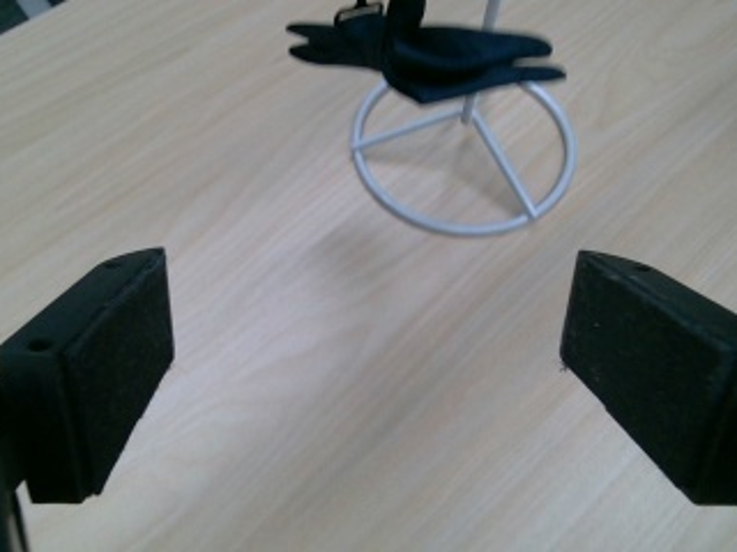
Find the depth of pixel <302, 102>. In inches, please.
13.3 inches.

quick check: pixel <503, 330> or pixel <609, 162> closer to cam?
Pixel <503, 330>.

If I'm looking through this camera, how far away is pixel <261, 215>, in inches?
11.8 inches.

